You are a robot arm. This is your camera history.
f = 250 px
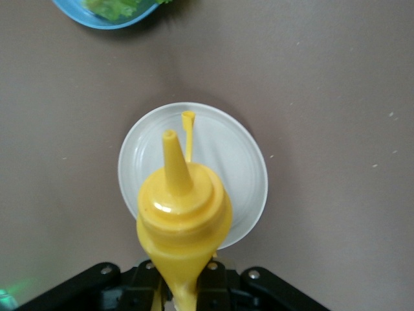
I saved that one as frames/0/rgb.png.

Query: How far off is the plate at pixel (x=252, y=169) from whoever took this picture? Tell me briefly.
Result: The depth is 30.9 centimeters.
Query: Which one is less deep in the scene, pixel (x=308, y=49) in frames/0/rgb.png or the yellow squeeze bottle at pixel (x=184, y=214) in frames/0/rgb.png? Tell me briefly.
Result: The yellow squeeze bottle at pixel (x=184, y=214) in frames/0/rgb.png is closer.
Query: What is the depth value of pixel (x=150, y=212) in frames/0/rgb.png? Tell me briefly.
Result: Looks like 10.1 centimeters.
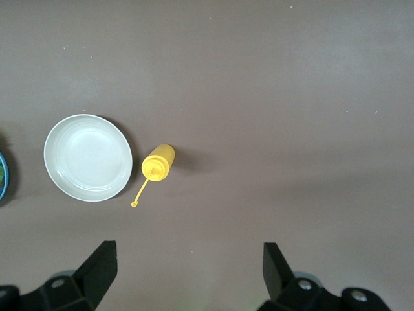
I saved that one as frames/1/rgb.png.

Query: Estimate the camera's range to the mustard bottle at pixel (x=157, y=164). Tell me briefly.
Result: Depth: 42.5 centimeters.
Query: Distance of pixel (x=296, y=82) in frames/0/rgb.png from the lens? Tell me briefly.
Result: I'd say 28.5 centimeters.
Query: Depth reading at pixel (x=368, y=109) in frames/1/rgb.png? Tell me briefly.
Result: 55.0 centimeters from the camera.
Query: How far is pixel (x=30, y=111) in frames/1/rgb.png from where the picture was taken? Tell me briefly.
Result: It's 55.8 centimeters away.
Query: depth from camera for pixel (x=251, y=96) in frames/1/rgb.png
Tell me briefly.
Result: Looks like 54.6 centimeters.
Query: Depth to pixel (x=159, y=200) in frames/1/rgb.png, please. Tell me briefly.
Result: Its depth is about 59.7 centimeters.
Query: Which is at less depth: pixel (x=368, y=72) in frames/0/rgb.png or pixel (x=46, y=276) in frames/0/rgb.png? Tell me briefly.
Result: Going with pixel (x=368, y=72) in frames/0/rgb.png.
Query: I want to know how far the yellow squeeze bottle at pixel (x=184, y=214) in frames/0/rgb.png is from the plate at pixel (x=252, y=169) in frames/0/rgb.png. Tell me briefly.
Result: approx 22.1 centimeters
